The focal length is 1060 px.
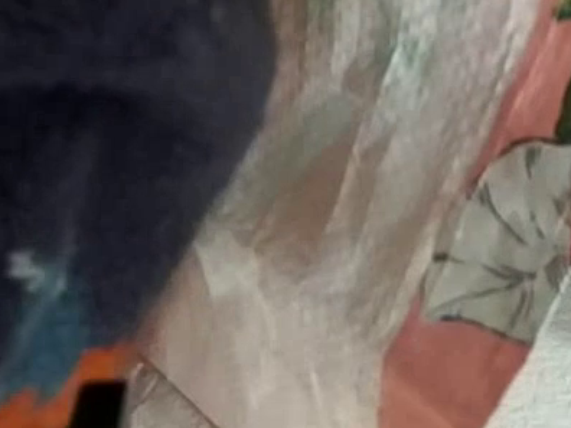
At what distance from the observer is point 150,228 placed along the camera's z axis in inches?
7.51

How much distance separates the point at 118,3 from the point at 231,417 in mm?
194

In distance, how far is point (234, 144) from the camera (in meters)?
0.187

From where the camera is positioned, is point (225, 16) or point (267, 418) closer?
point (225, 16)

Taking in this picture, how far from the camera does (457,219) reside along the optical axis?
0.211 metres

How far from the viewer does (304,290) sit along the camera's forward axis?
24.5 centimetres

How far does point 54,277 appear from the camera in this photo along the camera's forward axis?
17.7 cm

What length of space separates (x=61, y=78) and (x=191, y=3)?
2.1 cm

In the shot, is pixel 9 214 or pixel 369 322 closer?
pixel 9 214

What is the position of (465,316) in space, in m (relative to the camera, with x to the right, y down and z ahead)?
(0.035, 0.020, 0.209)

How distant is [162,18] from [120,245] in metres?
0.053

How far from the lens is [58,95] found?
0.159 m

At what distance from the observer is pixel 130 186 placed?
0.178 metres

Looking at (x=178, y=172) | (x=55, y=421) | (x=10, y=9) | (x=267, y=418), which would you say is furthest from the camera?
(x=267, y=418)

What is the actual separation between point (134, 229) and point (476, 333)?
2.74 inches

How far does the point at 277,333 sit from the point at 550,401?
0.346 metres

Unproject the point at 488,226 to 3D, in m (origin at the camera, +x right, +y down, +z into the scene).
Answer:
(0.038, 0.003, 0.206)

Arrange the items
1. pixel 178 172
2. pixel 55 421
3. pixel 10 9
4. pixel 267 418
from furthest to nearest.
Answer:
pixel 267 418
pixel 55 421
pixel 178 172
pixel 10 9

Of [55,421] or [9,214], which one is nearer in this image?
[9,214]

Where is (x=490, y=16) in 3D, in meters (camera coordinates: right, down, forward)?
(0.039, -0.037, 0.209)

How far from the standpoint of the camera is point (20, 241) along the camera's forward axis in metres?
0.168

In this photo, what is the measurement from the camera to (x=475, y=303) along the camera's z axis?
20.7 centimetres

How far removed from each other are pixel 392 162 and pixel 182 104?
70 mm
